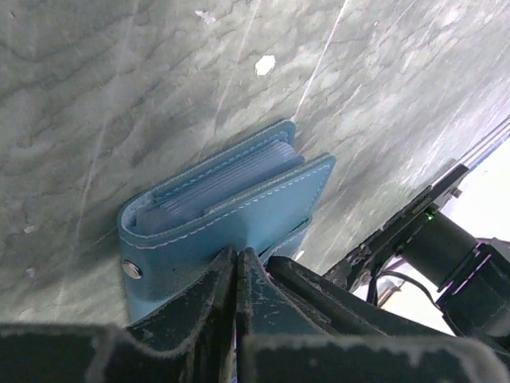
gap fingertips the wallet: 2.8 centimeters.
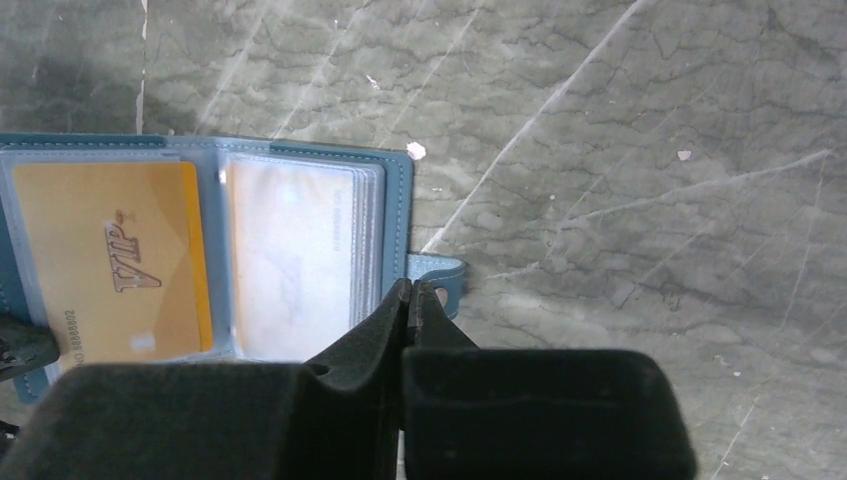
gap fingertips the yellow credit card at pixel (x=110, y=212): 11.6 centimeters.
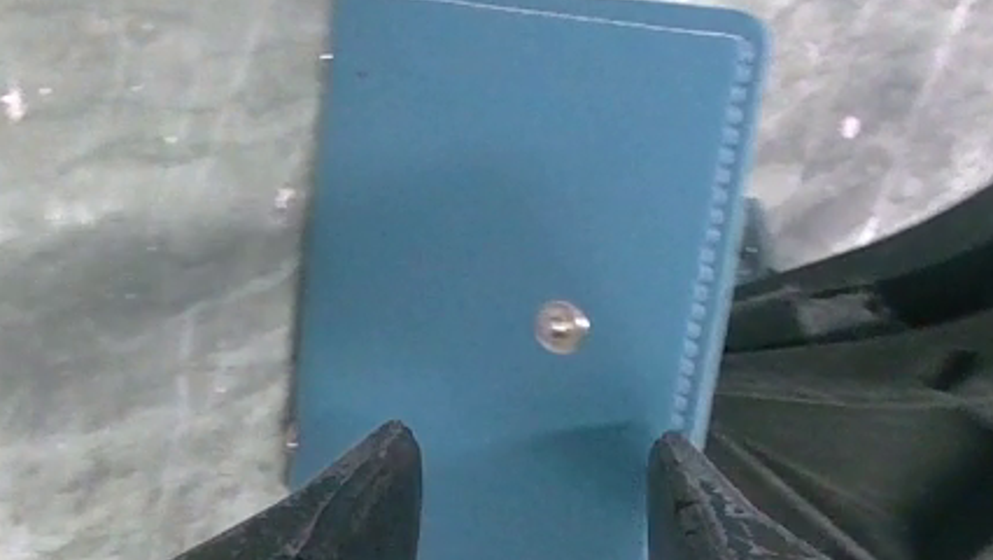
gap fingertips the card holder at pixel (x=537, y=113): 5.1 centimeters.
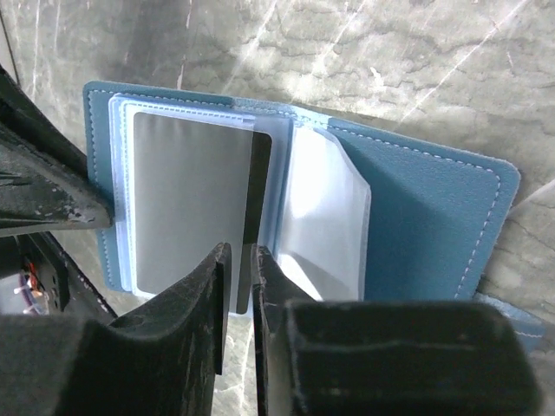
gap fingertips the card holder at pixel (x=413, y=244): 6.4 centimeters.
